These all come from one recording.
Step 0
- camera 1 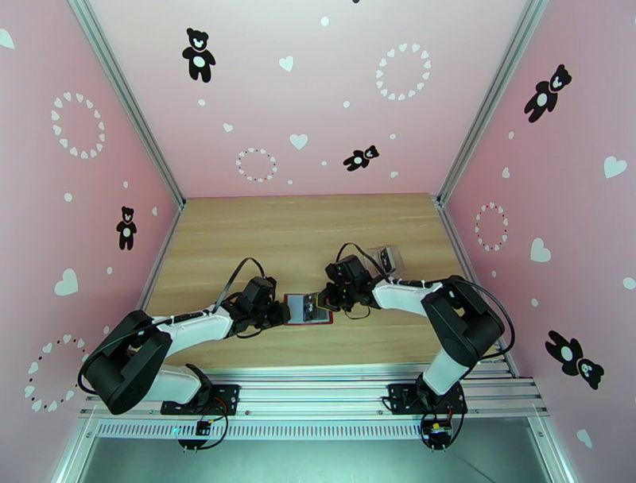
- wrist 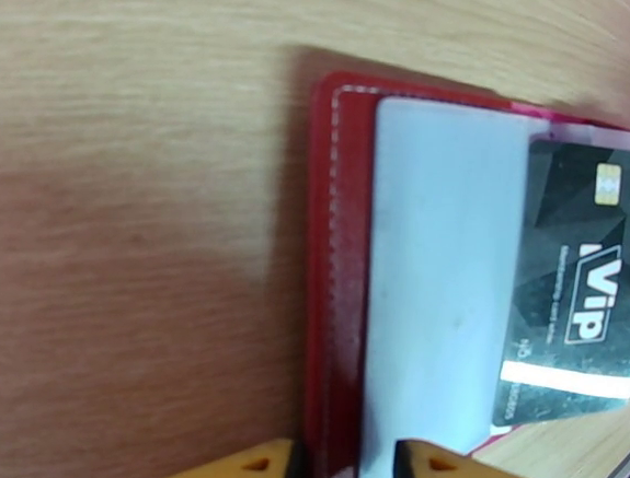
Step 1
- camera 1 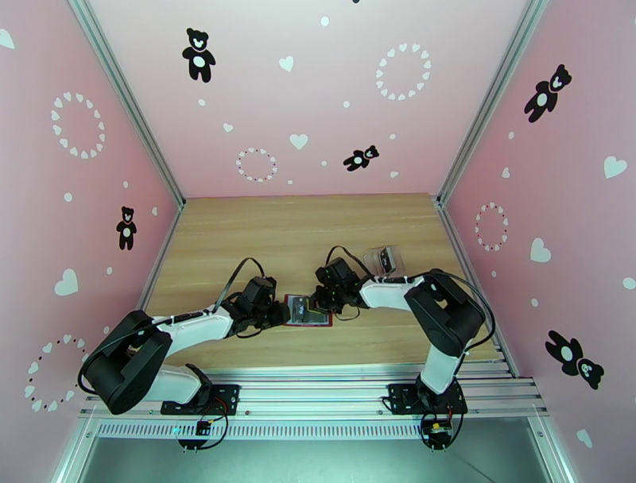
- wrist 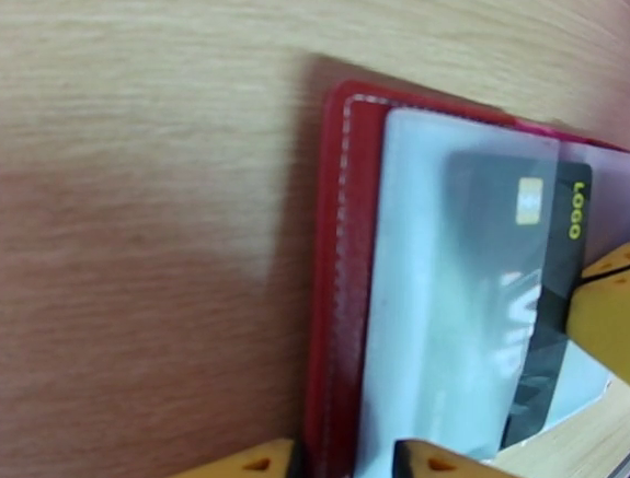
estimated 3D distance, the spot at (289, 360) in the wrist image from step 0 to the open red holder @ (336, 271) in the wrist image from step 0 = 22 mm
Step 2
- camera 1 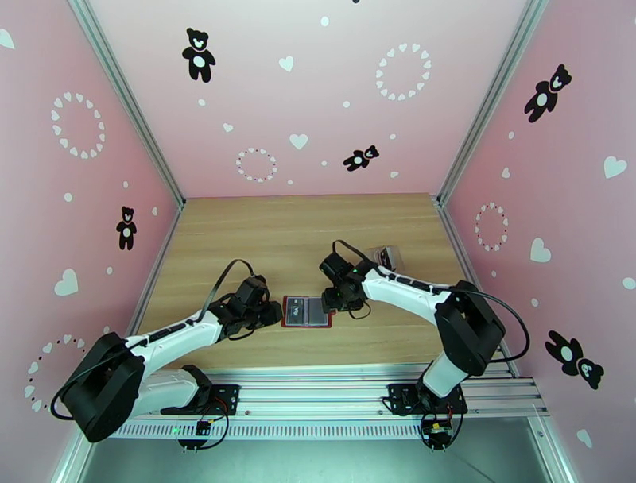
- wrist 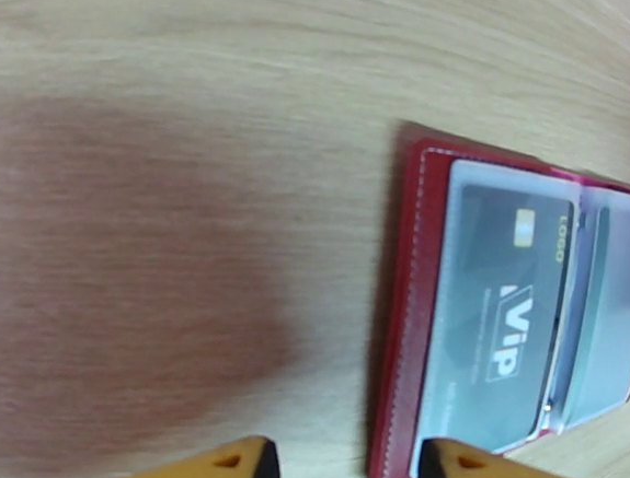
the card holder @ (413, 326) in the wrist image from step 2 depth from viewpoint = 117 mm
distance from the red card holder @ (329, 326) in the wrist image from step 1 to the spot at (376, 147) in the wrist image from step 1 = 33 mm
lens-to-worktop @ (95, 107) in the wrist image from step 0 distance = 64 mm
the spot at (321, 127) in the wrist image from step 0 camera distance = 76 mm
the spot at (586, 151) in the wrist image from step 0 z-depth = 105 mm
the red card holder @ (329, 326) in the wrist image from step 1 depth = 83 mm
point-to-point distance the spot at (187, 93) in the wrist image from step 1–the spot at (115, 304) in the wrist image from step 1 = 37 mm
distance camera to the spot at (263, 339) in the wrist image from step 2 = 109 mm
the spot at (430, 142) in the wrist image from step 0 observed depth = 85 mm
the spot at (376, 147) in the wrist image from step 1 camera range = 79 mm
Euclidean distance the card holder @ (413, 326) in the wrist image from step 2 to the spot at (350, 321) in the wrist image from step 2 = 17 mm
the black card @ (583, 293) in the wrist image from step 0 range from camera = 113 mm
